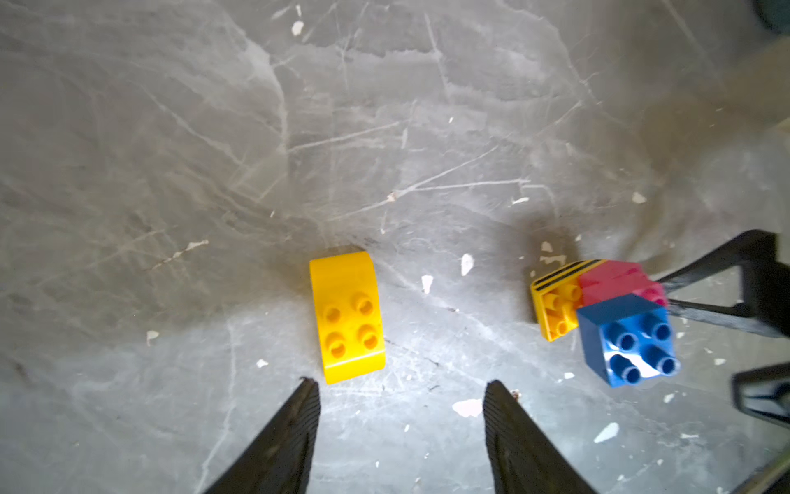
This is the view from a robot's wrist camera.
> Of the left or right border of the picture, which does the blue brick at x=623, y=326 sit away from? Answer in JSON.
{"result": "left"}
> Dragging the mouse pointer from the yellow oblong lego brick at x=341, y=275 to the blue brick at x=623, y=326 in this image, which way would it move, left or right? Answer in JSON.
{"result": "right"}
